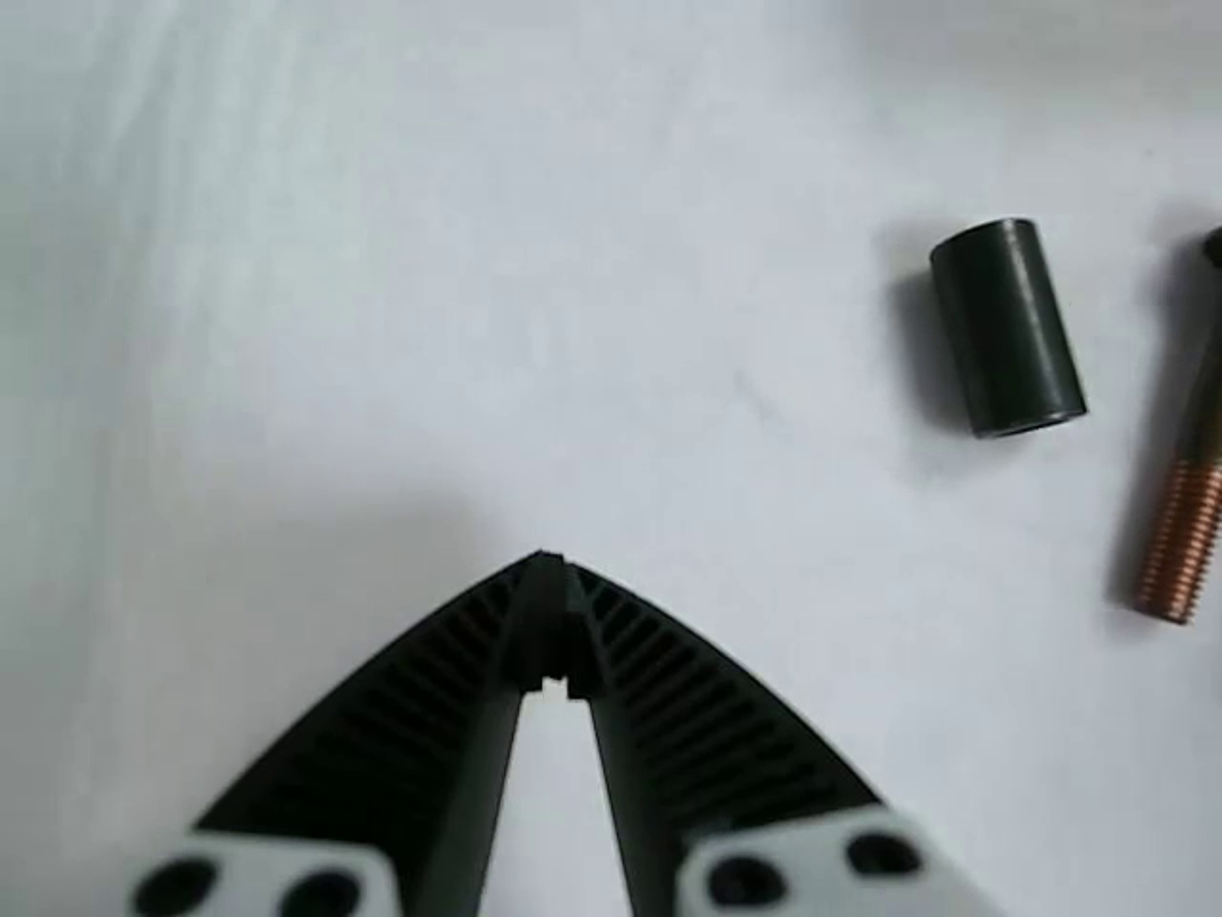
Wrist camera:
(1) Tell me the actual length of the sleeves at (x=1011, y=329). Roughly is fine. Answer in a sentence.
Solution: From one end to the other, the sleeves at (x=1011, y=329) is roughly 4 cm.
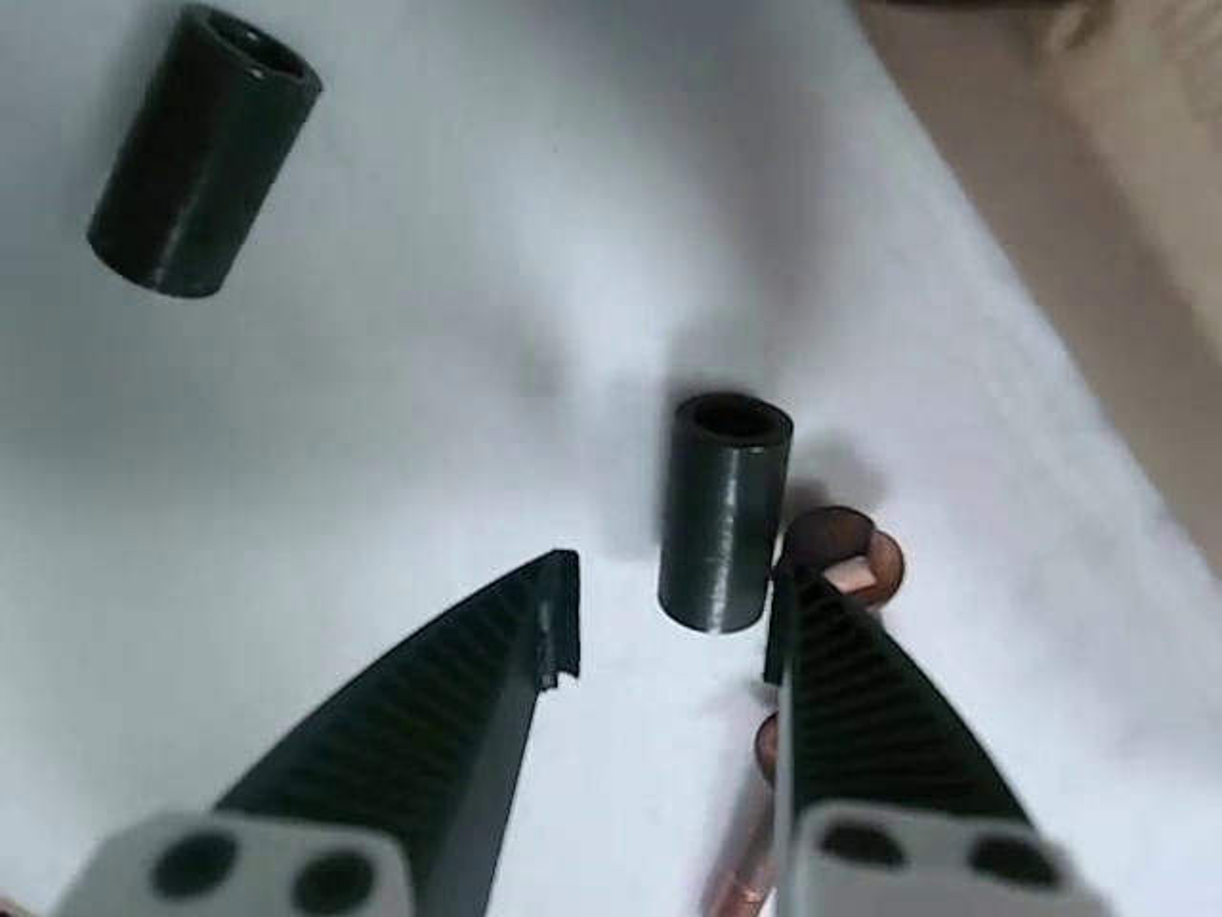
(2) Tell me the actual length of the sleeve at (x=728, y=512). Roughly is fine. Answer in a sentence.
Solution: From one end to the other, the sleeve at (x=728, y=512) is roughly 4 cm.
